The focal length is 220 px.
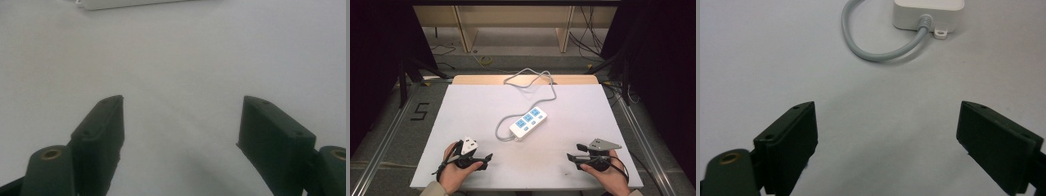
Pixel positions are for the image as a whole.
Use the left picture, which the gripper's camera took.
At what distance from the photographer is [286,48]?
192 mm

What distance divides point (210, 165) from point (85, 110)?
0.10 m

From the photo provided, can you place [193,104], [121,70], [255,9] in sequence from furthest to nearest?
[255,9], [121,70], [193,104]

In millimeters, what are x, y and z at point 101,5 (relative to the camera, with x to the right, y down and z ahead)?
(-79, -102, 240)

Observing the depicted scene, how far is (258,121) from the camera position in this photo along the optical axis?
0.09 m

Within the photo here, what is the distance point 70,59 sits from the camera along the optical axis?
20.0 cm

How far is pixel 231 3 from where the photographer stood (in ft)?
0.78

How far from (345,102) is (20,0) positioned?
35.8 cm

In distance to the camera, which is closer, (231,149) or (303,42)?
(231,149)

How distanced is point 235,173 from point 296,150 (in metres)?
0.07

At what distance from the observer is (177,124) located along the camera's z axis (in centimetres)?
15.5

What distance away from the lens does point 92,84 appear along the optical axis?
7.12 inches

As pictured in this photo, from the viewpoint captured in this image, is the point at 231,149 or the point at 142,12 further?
the point at 142,12

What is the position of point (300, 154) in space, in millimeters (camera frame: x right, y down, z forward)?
(39, 17, 69)

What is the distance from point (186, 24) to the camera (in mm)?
220

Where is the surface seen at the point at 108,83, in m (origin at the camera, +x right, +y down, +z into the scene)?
(-0.053, -0.012, 0.181)

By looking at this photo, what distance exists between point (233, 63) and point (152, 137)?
91mm

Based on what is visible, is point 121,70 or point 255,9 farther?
point 255,9

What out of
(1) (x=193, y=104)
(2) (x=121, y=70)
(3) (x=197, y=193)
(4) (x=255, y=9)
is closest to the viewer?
(3) (x=197, y=193)

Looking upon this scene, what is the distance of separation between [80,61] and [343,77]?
21.4cm

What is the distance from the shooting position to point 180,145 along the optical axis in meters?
0.15

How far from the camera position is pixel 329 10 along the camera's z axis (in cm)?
21.9

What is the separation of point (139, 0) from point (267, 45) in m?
0.14
